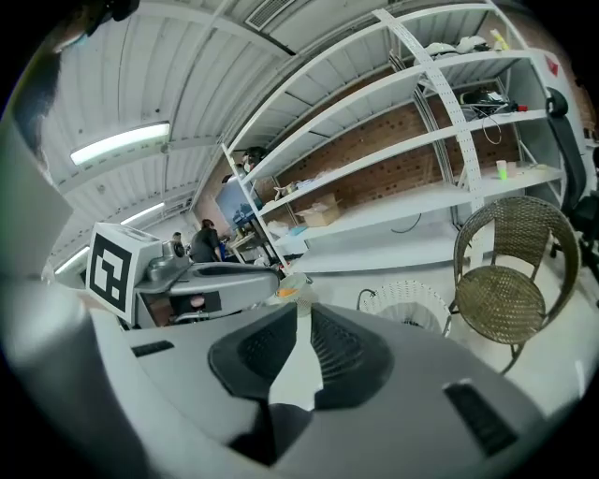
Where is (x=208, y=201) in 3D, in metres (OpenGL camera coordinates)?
(-2.751, 0.985, -3.544)

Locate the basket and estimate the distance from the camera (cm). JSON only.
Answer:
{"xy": [405, 301], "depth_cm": 61.5}

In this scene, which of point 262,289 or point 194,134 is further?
point 194,134

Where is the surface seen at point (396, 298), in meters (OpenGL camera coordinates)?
(0.486, -0.333, -0.632)

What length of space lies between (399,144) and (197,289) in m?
1.07

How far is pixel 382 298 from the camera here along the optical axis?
641mm

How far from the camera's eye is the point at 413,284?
0.57m

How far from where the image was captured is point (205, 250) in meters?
1.86

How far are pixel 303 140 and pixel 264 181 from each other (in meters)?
1.25

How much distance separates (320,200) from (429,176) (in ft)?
3.88

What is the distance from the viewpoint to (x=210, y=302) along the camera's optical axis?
0.10 meters

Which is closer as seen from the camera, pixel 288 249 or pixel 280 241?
pixel 280 241

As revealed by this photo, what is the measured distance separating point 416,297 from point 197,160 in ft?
14.16

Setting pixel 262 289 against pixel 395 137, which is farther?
pixel 395 137

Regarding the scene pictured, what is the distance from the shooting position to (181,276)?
11.1 cm

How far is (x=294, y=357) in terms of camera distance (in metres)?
0.84

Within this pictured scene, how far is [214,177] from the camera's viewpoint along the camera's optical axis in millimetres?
2868

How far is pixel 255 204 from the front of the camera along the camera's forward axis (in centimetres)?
163.3
